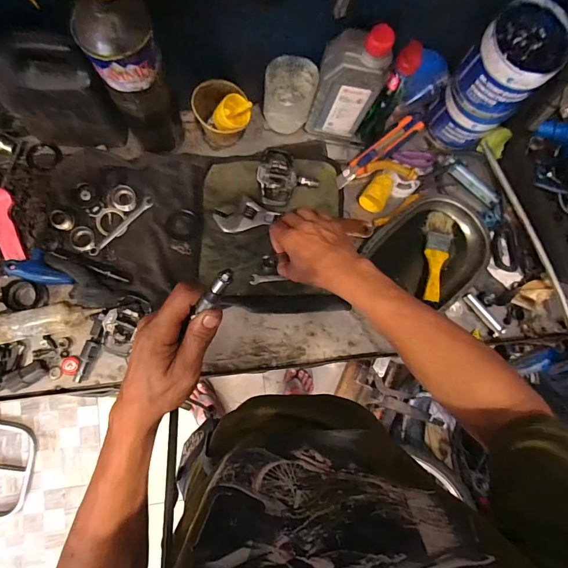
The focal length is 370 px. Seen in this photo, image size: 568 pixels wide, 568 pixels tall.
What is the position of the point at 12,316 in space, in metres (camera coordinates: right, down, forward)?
(-0.341, 0.042, 0.450)

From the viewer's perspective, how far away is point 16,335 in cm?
45.0

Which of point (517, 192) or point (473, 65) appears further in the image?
point (517, 192)

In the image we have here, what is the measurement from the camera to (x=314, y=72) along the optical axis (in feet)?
1.752

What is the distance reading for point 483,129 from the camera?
580 mm

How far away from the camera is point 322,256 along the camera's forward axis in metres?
0.471

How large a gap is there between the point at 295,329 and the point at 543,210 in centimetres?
42.7

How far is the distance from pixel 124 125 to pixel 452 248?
0.507 metres

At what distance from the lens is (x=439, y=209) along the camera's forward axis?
0.615 metres

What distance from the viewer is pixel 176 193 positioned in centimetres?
54.3

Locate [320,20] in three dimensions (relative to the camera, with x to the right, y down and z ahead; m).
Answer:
(0.045, -0.330, 0.492)

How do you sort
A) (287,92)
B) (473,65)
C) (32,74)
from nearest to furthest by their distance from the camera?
(32,74), (473,65), (287,92)

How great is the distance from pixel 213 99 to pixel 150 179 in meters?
0.143

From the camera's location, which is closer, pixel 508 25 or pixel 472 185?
pixel 508 25

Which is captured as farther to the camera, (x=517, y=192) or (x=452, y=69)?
(x=517, y=192)

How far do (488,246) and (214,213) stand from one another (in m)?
0.426

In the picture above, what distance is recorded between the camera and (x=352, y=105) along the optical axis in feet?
1.782

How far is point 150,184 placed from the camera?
0.541 meters

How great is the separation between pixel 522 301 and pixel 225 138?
0.525 metres

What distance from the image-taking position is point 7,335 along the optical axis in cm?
44.1

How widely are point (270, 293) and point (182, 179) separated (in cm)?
20.9

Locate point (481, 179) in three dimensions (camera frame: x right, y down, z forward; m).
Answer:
(0.320, -0.169, 0.632)

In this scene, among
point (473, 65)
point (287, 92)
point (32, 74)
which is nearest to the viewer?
point (32, 74)
